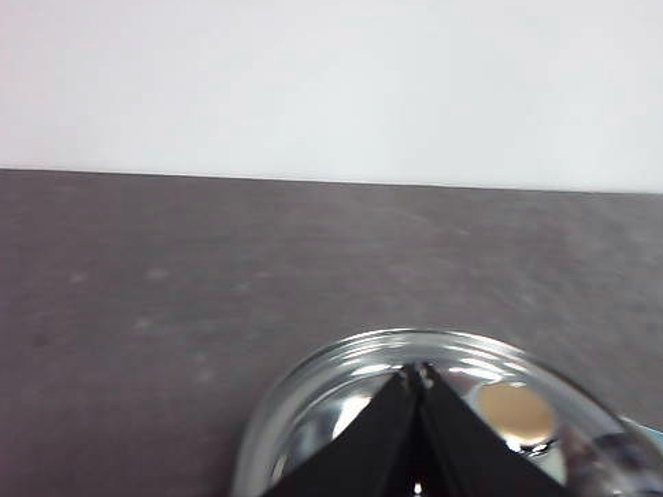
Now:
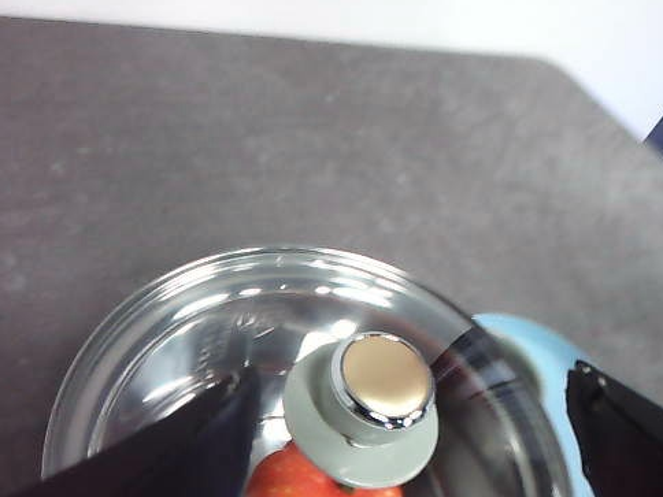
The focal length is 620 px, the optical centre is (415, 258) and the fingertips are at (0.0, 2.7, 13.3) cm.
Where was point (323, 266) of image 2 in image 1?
[459, 348]
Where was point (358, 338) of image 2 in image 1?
[490, 383]
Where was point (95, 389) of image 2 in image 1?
[279, 421]
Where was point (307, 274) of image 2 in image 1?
[446, 355]
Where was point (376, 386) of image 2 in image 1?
[509, 423]
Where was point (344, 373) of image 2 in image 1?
[482, 409]
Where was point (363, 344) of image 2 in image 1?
[494, 387]
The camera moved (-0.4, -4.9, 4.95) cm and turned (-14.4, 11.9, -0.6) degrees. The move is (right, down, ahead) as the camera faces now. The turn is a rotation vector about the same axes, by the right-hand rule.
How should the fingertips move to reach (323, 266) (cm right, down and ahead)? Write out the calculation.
Same point in image 1: (459, 348)
Lens distortion: small
Corrected for the turn = (459, 348) rotated by (14.4, -11.9, 0.6) degrees = (329, 191)
Shift in y = 191 − 266 = -75 px
Pixels from centre = 191 − 258 = -67 px
Depth = (focal length × move down − pixels from centre × move ahead) / shift = (620 × (-4.9) − (-67) × 4.95) / (-75) = (-3038 − (-331.65)) / (-75) = -2706.35 / (-75) = 36.1 cm
Right of the camera = (x − centre x) × depth / focal length = (323 − 415) × 36.1 / 620 = -5.4 cm
Down from the camera = (y − centre y) × depth / focal length = (266 − 258) × 36.1 / 620 = 0.5 cm
Offset = (right, down, depth) − fingertips = (-5.4, 0.5, 36.1) − (0.0, 2.7, 13.3) = (-5.4, -2.2, 22.8) cm
Between the fingers? no
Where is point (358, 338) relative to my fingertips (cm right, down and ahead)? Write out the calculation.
Same point in image 1: (490, 383)
Lens distortion: small
Corrected for the turn = (490, 383) rotated by (14.4, -11.9, 0.6) degrees = (359, 225)
Shift in y = 225 − 338 = -113 px
Pixels from centre = 225 − 258 = -33 px
Depth = (focal length × move down − pixels from centre × move ahead) / shift = (620 × (-4.9) − (-33) × 4.95) / (-113) = (-3038 − (-163.35)) / (-113) = -2874.65 / (-113) = 25.4 cm
Right of the camera = (x − centre x) × depth / focal length = (358 − 415) × 25.4 / 620 = -2.3 cm
Down from the camera = (y − centre y) × depth / focal length = (338 − 258) × 25.4 / 620 = 3.3 cm
Offset = (right, down, depth) − fingertips = (-2.3, 3.3, 25.4) − (0.0, 2.7, 13.3) = (-2.3, 0.6, 12.1) cm
Between the fingers? no
